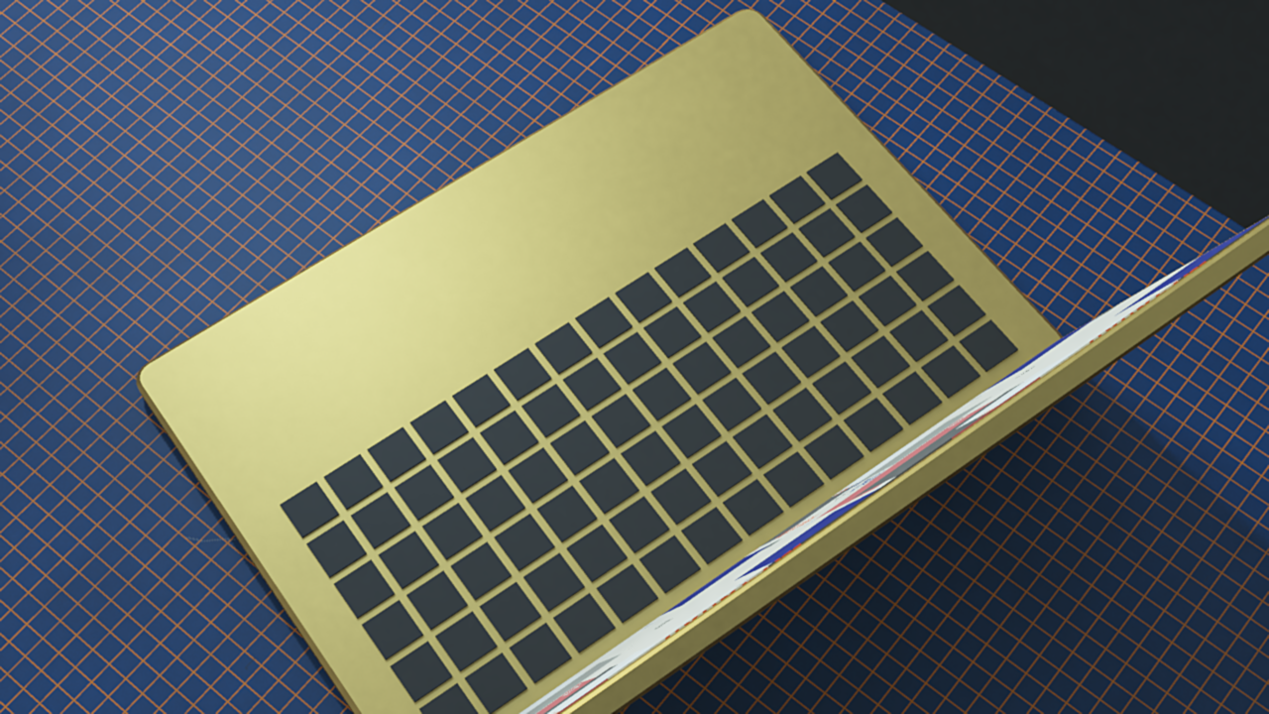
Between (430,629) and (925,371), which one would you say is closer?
(430,629)

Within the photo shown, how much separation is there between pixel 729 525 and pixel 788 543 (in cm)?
13.9

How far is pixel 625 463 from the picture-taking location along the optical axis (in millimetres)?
691

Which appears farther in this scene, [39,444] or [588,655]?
[39,444]

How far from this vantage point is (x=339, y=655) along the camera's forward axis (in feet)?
2.159

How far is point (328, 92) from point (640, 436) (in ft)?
0.693

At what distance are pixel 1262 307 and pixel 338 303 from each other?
0.364 metres

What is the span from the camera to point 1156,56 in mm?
1640

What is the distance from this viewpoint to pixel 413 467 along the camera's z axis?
2.267 feet

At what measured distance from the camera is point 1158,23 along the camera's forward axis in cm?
165.6

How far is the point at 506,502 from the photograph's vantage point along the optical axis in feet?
2.242

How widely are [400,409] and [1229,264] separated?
315 millimetres

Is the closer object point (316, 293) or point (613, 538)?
point (613, 538)

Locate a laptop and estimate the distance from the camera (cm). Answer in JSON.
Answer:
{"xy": [620, 389], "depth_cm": 70.5}

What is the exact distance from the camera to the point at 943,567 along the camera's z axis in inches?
26.96

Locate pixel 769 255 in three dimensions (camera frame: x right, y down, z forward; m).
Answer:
(0.053, -0.040, 0.730)

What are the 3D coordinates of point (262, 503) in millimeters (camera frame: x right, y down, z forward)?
(-138, 54, 685)

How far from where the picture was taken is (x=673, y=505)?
0.683 m
